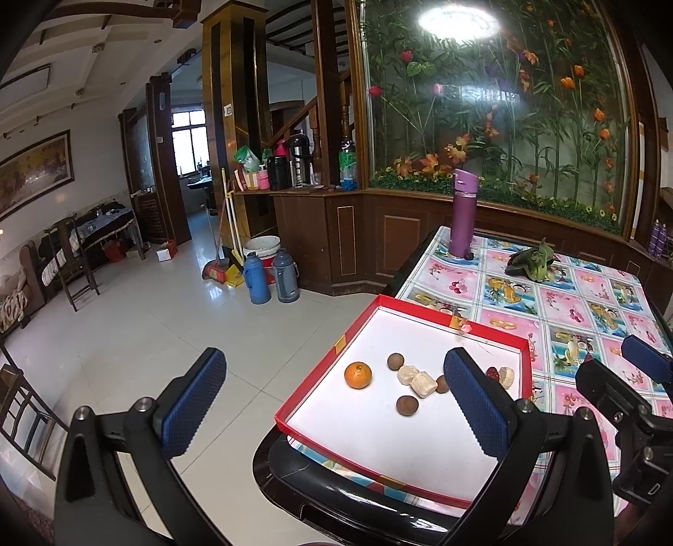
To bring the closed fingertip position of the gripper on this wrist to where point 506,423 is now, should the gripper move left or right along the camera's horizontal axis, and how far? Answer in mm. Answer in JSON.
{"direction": "right", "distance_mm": 51}

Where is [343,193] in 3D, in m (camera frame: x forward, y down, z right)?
(1.450, -0.484, 0.056)

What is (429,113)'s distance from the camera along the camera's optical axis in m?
1.13

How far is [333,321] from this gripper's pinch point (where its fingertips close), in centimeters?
144.7

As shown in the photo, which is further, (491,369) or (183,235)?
(183,235)

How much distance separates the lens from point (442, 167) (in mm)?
1232

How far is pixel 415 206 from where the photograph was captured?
4.439ft

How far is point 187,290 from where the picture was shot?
194.4 cm

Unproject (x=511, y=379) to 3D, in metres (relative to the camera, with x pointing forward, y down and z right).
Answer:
(0.244, 0.126, 0.219)

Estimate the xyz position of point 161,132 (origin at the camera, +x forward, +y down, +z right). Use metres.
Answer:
(2.338, -1.821, -2.159)

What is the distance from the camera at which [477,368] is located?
0.269 feet

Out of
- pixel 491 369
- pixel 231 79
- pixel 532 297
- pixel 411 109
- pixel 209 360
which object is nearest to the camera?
pixel 209 360

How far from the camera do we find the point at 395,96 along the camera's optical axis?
1.18 meters

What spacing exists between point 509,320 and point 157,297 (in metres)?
2.37

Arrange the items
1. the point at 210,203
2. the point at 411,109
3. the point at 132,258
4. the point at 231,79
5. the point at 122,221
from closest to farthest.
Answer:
the point at 411,109
the point at 231,79
the point at 122,221
the point at 132,258
the point at 210,203

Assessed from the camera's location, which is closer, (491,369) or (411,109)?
(491,369)

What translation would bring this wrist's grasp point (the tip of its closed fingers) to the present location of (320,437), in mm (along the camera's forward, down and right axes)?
(98, 129, -13)

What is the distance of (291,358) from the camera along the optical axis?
130.8 centimetres

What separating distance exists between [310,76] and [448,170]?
163.26 inches

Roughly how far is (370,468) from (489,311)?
1.120 feet

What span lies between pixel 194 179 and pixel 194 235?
1.50 meters

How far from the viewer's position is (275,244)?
1809 mm

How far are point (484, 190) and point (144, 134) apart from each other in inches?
166.16

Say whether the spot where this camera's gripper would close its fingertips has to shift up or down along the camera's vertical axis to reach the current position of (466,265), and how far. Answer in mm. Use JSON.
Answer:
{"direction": "up", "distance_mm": 62}

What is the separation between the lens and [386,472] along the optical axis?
19.1 cm

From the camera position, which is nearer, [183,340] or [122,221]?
[183,340]

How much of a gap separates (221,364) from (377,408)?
8.42 inches
